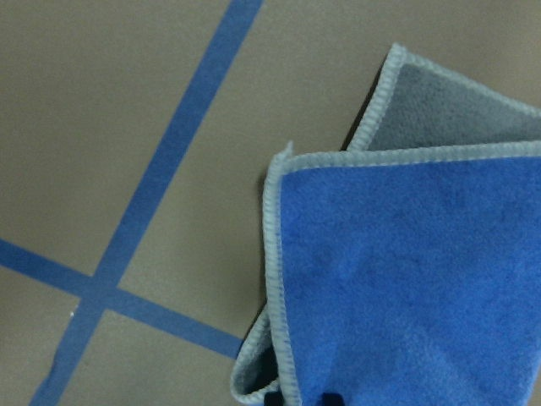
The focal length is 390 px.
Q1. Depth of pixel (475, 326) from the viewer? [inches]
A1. 6.7

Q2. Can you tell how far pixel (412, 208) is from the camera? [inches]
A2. 6.3

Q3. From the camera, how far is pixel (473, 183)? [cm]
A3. 15.9

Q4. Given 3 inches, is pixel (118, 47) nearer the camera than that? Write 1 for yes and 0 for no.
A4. 0

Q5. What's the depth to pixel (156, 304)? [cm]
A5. 16.2

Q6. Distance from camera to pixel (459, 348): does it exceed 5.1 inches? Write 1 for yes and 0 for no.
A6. 1

